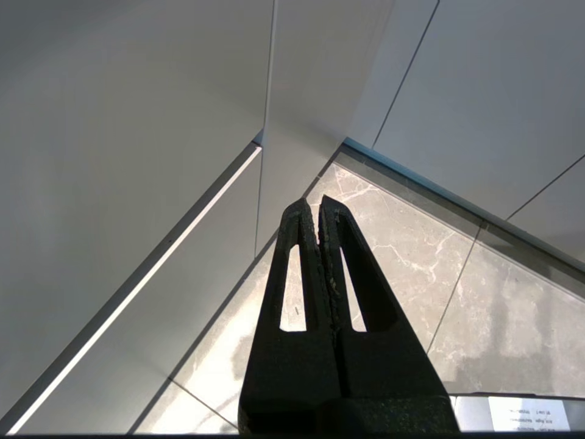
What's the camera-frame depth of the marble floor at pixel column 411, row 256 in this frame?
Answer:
About 92.3cm.
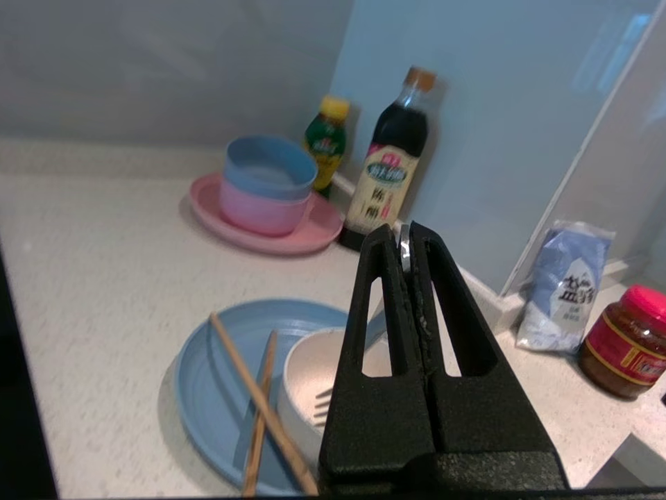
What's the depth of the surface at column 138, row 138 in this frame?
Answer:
About 65.0cm.
